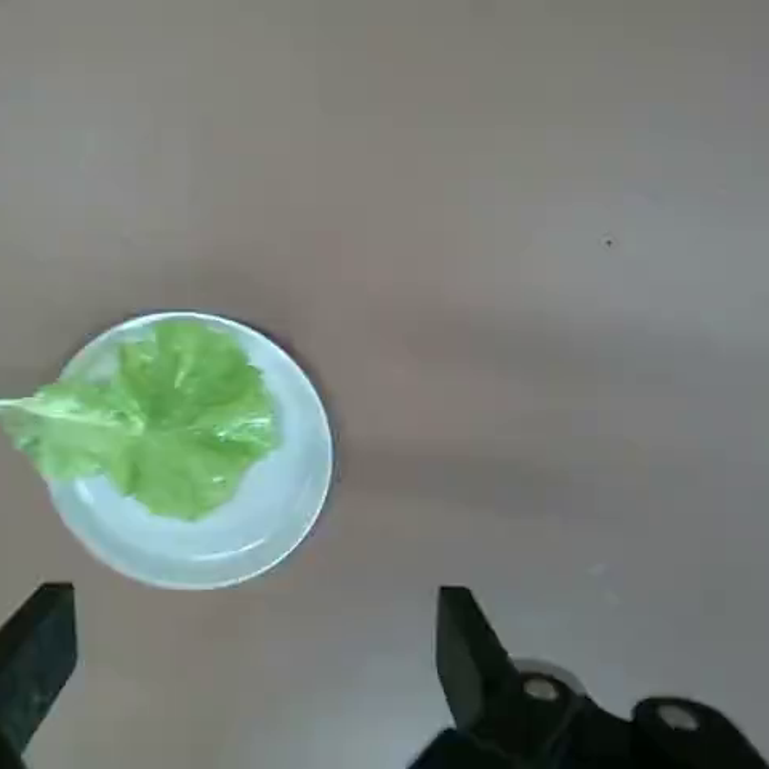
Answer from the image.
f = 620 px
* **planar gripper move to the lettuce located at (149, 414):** Left 0.087 m, up 0.007 m
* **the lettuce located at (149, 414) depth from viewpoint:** 0.397 m
